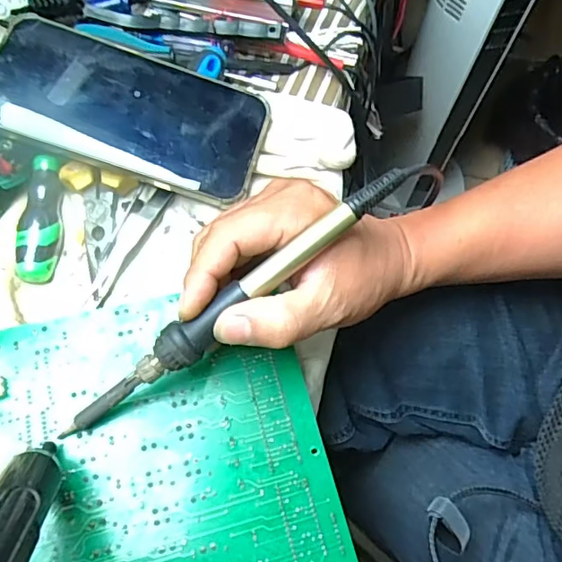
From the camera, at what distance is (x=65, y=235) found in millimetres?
324

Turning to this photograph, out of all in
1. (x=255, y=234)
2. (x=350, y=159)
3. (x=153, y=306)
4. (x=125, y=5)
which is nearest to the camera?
(x=255, y=234)

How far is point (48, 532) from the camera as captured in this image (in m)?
0.249

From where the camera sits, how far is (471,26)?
72.1cm

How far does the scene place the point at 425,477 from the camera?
1.313 feet

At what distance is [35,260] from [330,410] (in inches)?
8.20

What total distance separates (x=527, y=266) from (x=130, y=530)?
0.873 feet

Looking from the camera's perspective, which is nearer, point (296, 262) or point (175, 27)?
point (296, 262)

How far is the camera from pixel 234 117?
1.083 feet

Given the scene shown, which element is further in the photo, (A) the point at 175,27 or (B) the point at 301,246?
(A) the point at 175,27

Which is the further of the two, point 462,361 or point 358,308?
point 462,361

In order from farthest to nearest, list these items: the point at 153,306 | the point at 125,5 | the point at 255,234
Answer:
the point at 125,5 > the point at 153,306 > the point at 255,234

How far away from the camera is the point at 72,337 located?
0.287 meters

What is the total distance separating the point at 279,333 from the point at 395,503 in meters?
0.240

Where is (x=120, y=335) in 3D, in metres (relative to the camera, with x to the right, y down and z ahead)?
(-0.088, 0.030, 0.290)

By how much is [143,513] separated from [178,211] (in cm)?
17.3

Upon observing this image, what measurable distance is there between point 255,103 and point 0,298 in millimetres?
195

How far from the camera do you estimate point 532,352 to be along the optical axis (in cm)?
38.2

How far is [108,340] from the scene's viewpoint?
11.34 inches

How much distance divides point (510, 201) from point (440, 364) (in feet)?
0.413

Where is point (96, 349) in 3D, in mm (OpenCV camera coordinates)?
(-100, 37, 286)

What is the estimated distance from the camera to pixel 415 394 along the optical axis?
387 millimetres

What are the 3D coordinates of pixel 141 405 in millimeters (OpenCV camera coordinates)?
(-73, 65, 277)
